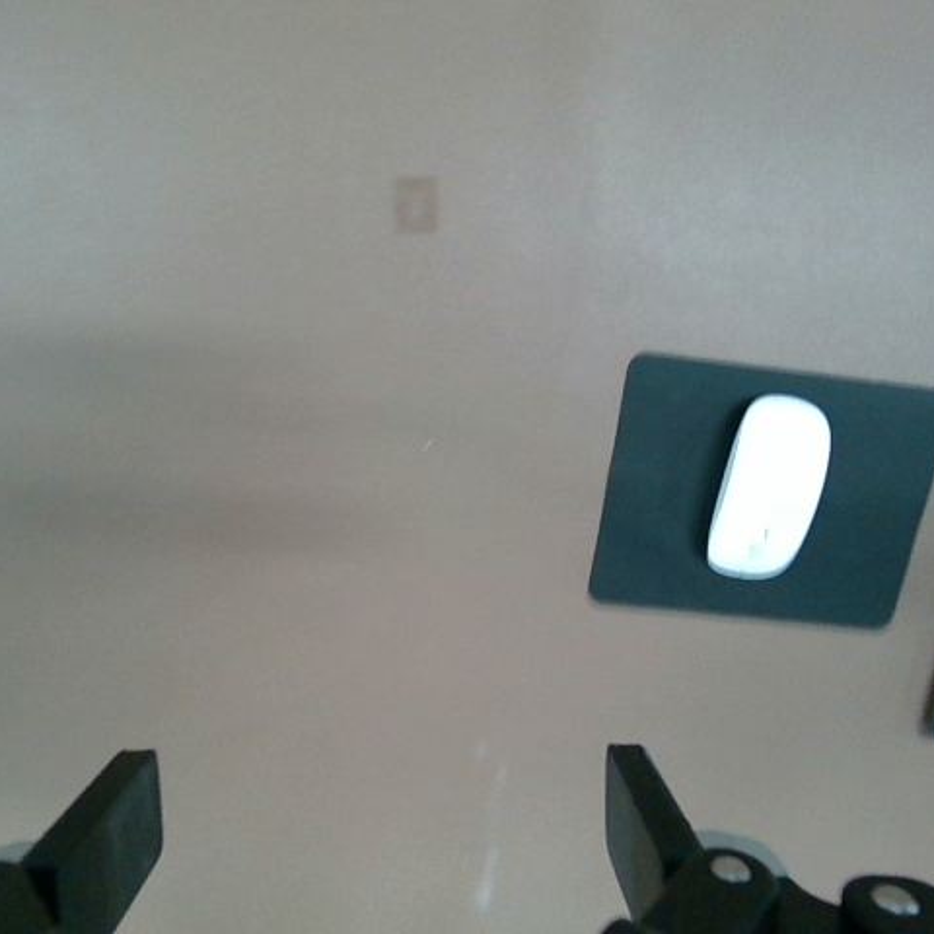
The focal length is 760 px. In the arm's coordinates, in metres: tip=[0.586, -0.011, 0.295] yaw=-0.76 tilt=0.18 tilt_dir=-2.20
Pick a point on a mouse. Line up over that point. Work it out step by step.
Mouse: at (781, 452)
Spot straight below the gripper: (404, 446)
Gap right in the picture ~ 0.221 m
Gap up in the picture ~ -0.003 m
Picture right, in the arm's axes = (cos(yaw), sin(yaw)) = (cos(-0.76), sin(-0.76)) = (0.725, -0.689)
Picture up, in the arm's axes = (-sin(yaw), cos(yaw)) = (0.689, 0.725)
Move = gap right * picture right + gap up * picture up = 0.221 * (0.725, -0.689) + (-0.003) * (0.689, 0.725) = (0.158, -0.154) m
New position = tip + move = (0.586, -0.011) + (0.158, -0.154) = (0.744, -0.165) m
Length of the move = sqrt(0.158**2 + (-0.154)**2) = 0.221 m
Lined up to begin with (within 0.02 m)? 0.221 >= 0.02, so no
